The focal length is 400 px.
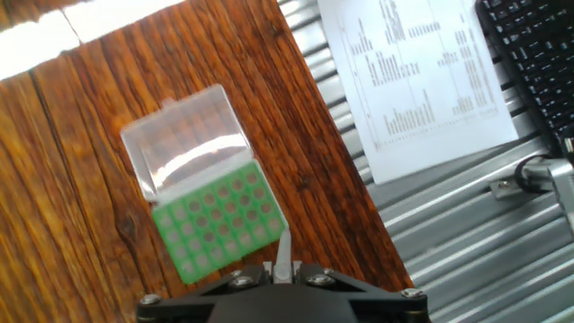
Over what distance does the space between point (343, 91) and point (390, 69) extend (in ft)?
0.240

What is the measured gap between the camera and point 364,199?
0.569 metres

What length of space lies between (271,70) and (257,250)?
25.3 centimetres

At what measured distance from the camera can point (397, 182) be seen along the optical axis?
0.573 m

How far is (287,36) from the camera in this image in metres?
0.573

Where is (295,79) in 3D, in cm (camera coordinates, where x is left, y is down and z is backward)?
(-0.8, -11.1, -57.1)

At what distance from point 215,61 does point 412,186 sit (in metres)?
0.328

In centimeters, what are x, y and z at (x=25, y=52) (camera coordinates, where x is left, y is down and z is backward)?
(36.5, -14.5, -56.1)

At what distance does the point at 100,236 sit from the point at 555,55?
0.680 metres

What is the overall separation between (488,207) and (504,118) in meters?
0.128

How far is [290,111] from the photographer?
0.570 m

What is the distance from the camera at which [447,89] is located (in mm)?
576

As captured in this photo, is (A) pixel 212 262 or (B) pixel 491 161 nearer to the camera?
(A) pixel 212 262

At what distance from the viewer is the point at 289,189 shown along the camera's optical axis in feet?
1.859

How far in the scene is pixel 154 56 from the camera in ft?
1.858

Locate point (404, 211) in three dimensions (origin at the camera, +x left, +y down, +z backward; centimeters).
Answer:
(-16.1, 7.5, -57.2)

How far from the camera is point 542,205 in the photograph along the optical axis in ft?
1.901

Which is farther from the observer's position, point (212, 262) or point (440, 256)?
point (440, 256)

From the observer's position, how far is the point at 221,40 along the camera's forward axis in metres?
0.570

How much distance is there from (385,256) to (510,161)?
225 mm

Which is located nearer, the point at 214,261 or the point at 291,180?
the point at 214,261
